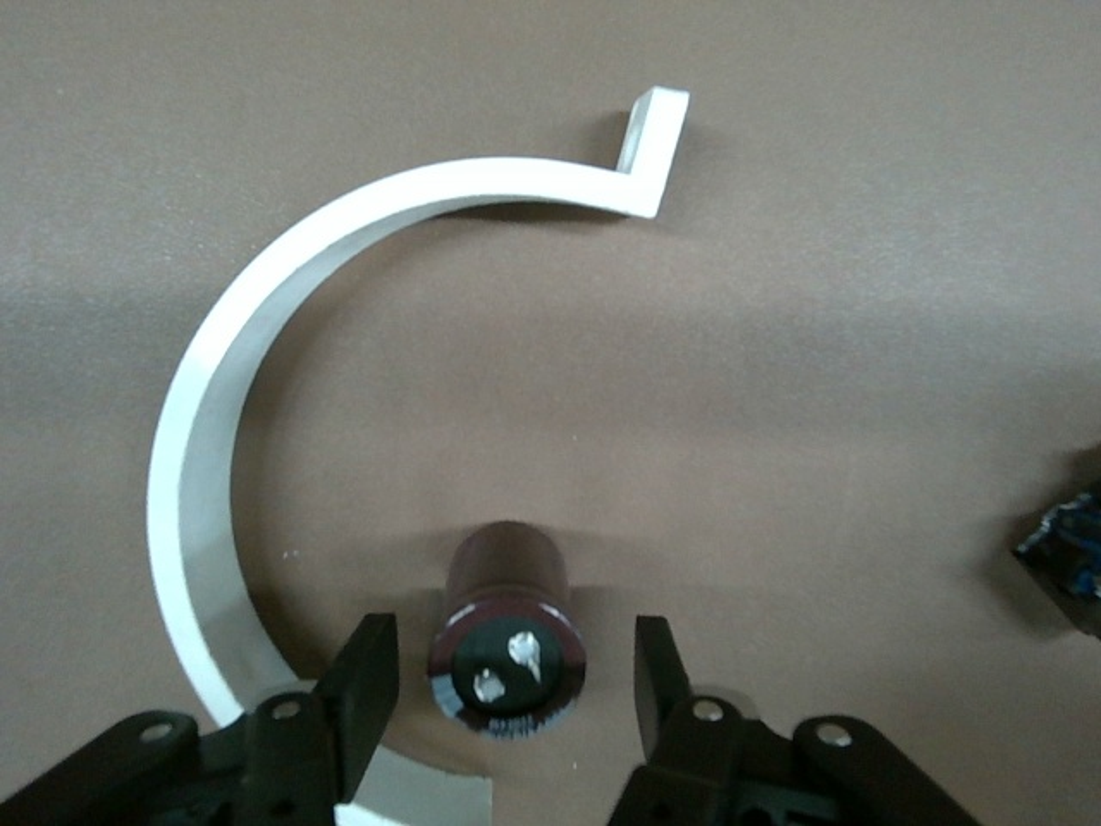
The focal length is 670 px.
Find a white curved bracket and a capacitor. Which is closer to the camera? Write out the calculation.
White curved bracket: pixel (234, 666), depth: about 14.7 cm
Capacitor: pixel (506, 661), depth: about 12.6 cm
Compare the depths: 12.6 < 14.7
Closer: capacitor
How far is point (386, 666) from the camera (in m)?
0.15
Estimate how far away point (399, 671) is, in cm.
17.1
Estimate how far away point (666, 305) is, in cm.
16.1
